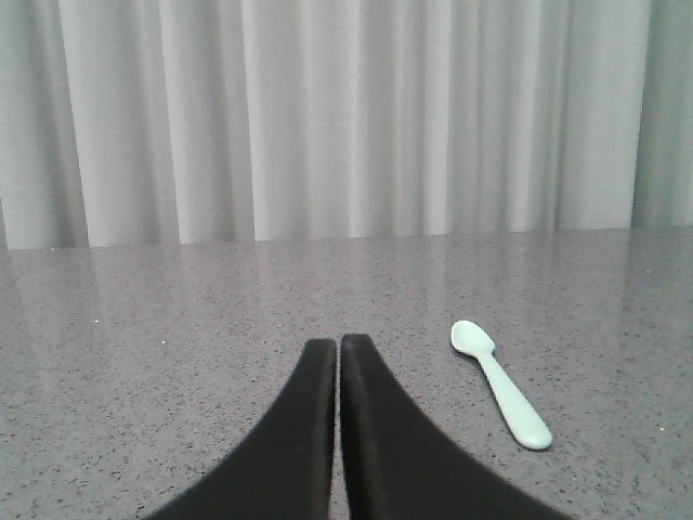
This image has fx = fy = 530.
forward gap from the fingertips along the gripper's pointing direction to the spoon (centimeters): 26.4
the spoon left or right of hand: right
